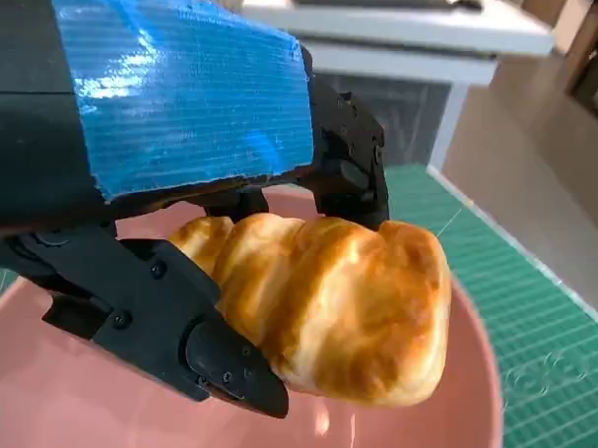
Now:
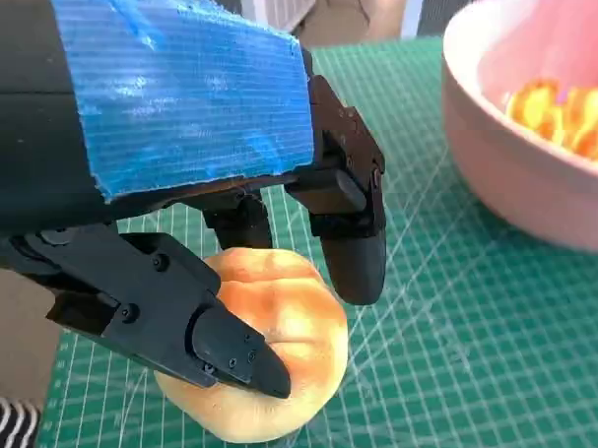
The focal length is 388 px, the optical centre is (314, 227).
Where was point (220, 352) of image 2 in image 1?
on the gripper
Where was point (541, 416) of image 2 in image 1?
out of view
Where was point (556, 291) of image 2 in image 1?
out of view
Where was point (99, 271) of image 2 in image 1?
on the gripper
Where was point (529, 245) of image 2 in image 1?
out of view
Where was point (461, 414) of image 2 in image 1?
out of view
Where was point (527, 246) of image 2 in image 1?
out of view
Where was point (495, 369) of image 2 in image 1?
out of view
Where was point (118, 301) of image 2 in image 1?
on the gripper
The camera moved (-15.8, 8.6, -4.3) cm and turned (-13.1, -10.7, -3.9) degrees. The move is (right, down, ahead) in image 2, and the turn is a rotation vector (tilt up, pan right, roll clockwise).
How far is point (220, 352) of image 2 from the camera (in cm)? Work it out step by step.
Match in image 1: it moves with the camera, so can't triangulate
Depth by eye ≈ 9.2 cm
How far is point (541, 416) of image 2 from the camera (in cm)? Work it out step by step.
Match in image 1: out of view, so can't triangulate
Depth by eye ≈ 18.2 cm
